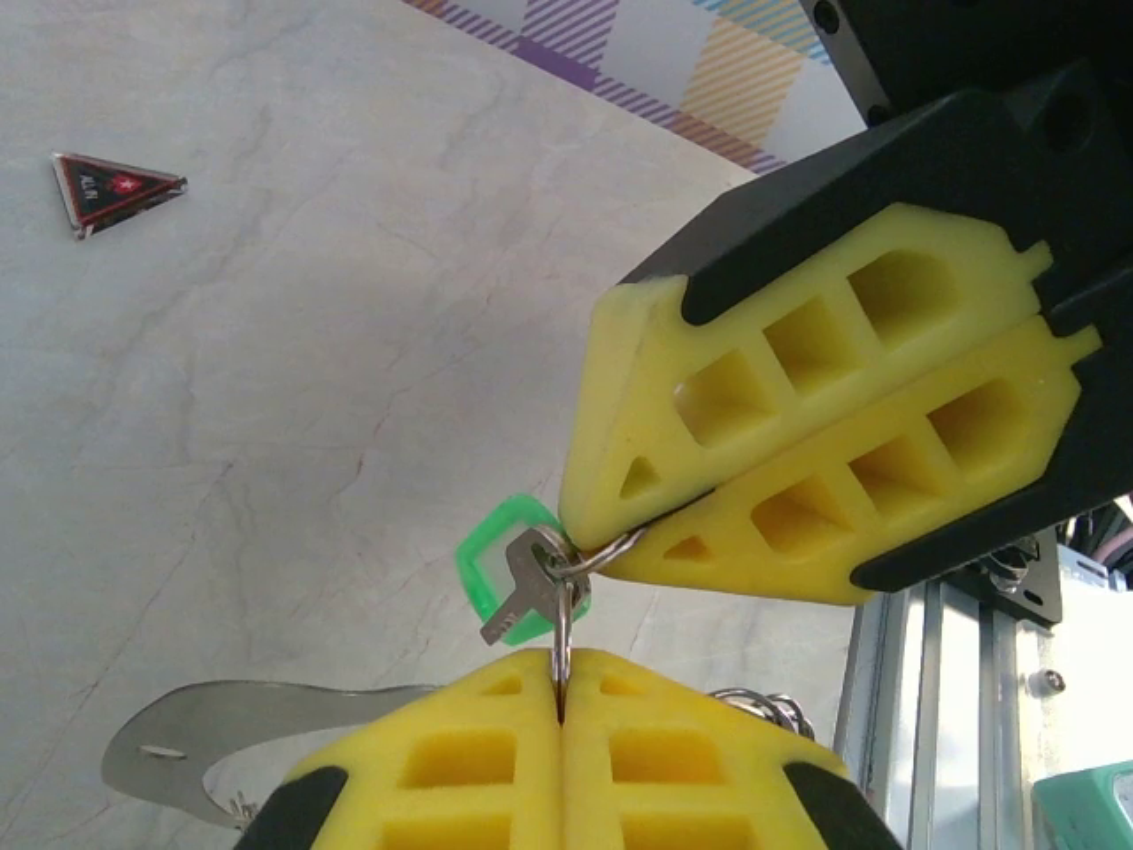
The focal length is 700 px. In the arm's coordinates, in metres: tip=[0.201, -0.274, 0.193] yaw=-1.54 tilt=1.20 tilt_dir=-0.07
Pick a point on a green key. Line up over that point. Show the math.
Green key: at (503, 562)
Spot straight below the gripper: below the image
Offset right in the image ≈ -0.008 m
Offset up in the image ≈ 0.020 m
Image right, in the arm's axes = (cos(yaw), sin(yaw)) = (cos(-1.54), sin(-1.54)) = (0.031, -1.000)
Image up, in the arm's axes = (-sin(yaw), cos(yaw)) = (1.000, 0.031)
Move = offset right × image right + offset up × image up = -0.008 × (0.031, -1.000) + 0.020 × (1.000, 0.031) = (0.020, 0.009) m
Goal = tip + move = (0.201, -0.274) + (0.020, 0.009) = (0.221, -0.265) m
Distance to move = √(0.020² + 0.009²) = 0.022 m
Lined up already (within 0.02 m)? 0.022 ≥ 0.02, so no
